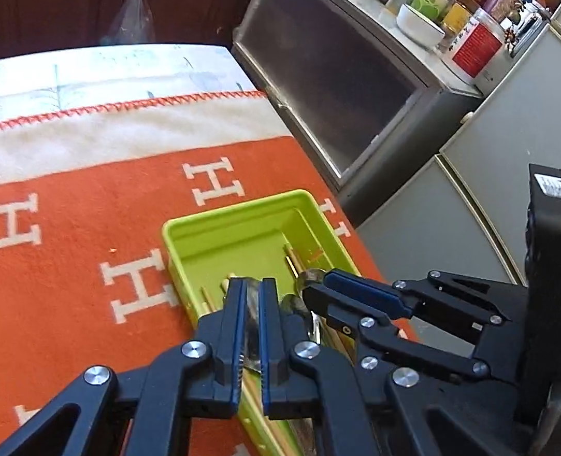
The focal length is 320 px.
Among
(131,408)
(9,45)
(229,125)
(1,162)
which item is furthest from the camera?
(9,45)

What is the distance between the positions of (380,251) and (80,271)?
0.620 m

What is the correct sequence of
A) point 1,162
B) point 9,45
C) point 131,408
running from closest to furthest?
point 131,408
point 1,162
point 9,45

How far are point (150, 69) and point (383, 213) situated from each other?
0.531 meters

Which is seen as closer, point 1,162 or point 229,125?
point 1,162

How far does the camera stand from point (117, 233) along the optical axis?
0.207 metres

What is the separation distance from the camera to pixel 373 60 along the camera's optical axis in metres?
0.549

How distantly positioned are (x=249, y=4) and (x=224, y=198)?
2.642 feet

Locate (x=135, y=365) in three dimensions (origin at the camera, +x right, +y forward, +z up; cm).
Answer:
(-8.7, 17.0, -8.7)

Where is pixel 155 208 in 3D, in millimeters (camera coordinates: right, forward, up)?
(-95, 231, 14)

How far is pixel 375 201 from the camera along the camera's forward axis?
29.06 inches

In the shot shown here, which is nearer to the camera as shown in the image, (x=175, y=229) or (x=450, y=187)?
(x=175, y=229)

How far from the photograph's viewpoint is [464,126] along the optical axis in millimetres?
476

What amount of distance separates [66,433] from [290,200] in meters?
0.209

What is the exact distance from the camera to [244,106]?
13.32 inches

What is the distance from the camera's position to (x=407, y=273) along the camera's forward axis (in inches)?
25.07

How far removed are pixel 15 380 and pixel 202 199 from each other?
19.9cm

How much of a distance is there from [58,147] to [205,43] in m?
0.822

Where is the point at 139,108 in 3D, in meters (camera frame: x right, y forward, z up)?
(-0.137, 0.272, 0.115)

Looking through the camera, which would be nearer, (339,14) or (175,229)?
(175,229)

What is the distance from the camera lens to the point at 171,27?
73.5 cm

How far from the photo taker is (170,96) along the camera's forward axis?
1.000ft

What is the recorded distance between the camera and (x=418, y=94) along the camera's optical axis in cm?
50.4
